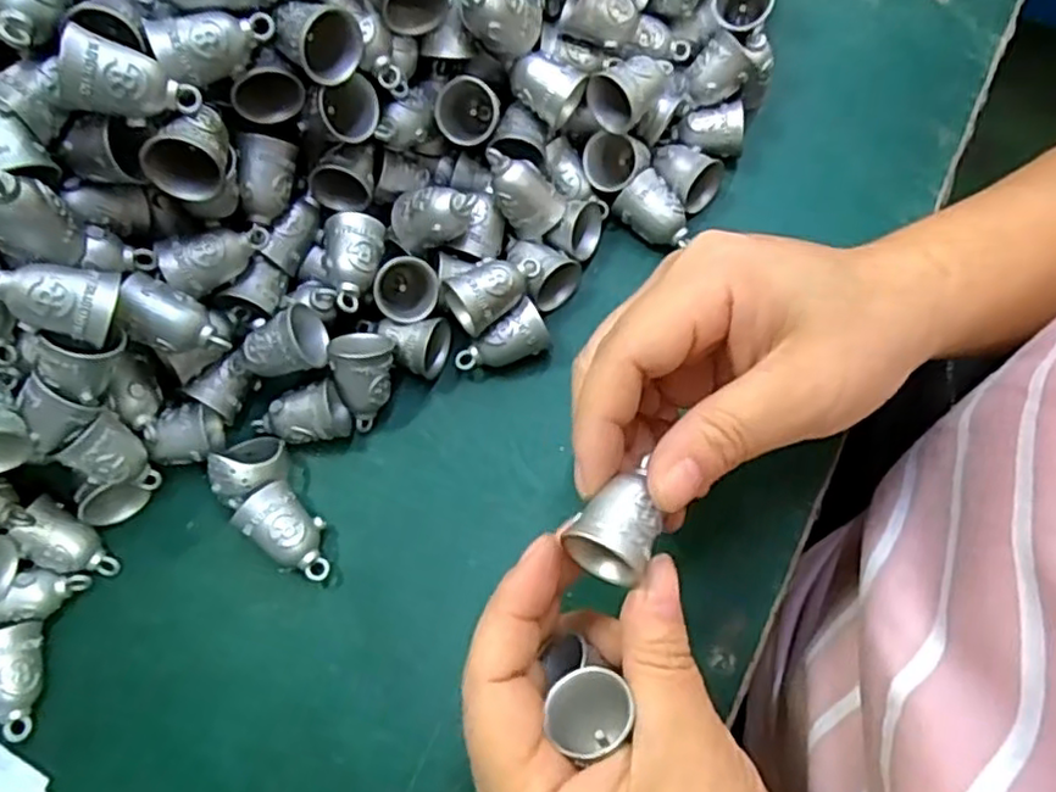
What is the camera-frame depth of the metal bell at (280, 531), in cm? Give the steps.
Edge pixels: (249, 496), (329, 576)
True size across the view ≈ 4.2 cm
Size in the image = √((329 - 249)² + (576 - 496)²) = 113 px
Focal length ≈ 770 px
Distance = focal length · true size / size in the image = 770 · 4.2 / 113 = 28.6 cm
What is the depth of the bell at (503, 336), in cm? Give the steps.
Edge pixels: (458, 370), (535, 305)
True size across the view ≈ 4.0 cm
Size in the image = √((535 - 458)² + (370 - 305)²) = 101 px
Distance = focal length · true size / size in the image = 770 · 4.0 / 101 = 30.5 cm
